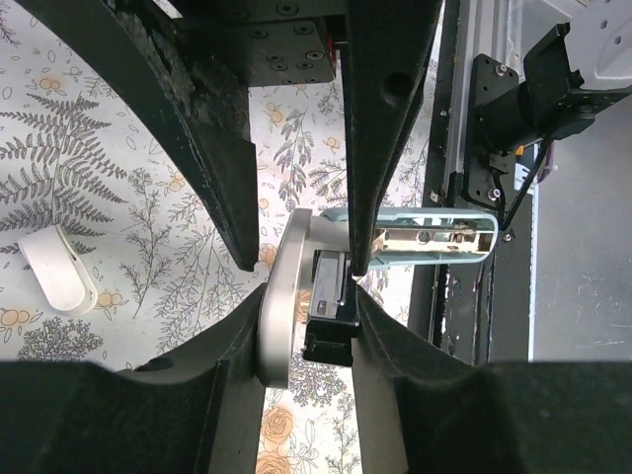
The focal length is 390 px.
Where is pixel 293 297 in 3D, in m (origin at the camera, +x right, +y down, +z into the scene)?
(-0.007, 0.016, 0.113)

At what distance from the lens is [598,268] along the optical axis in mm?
506

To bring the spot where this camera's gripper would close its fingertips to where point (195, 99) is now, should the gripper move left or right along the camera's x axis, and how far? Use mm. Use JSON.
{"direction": "left", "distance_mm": 33}

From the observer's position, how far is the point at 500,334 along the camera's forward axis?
422 millimetres

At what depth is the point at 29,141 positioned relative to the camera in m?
0.291

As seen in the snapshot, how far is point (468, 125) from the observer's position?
0.458m

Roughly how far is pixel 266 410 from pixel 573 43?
0.402 m

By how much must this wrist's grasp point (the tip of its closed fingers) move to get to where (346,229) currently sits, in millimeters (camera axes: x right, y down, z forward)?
(15, -24, 4)

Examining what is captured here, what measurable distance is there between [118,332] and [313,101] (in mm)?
277

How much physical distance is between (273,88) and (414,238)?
0.879 ft

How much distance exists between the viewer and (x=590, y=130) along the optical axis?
0.552m

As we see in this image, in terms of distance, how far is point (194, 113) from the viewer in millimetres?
115

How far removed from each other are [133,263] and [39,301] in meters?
0.068

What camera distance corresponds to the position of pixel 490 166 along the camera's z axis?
444mm

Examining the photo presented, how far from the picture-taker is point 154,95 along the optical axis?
102mm

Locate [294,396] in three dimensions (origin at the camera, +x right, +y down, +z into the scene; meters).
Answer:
(-0.020, 0.133, 0.331)

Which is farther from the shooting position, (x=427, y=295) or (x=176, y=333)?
(x=427, y=295)

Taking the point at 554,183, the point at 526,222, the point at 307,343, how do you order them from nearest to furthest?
the point at 307,343, the point at 526,222, the point at 554,183

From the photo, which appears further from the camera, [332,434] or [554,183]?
[554,183]

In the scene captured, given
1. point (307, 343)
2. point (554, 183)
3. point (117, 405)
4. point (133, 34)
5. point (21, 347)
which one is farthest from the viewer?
point (554, 183)

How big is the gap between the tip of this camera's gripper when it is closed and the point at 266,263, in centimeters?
19.9

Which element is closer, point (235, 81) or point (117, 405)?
point (117, 405)

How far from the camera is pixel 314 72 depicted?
15.0 cm

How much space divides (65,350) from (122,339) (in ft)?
0.124

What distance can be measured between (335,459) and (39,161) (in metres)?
0.343

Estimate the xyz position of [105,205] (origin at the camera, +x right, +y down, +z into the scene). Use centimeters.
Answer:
(-16.9, -2.9, 30.3)

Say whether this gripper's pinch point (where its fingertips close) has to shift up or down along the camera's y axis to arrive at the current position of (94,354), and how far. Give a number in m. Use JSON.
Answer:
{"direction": "down", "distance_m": 0.064}
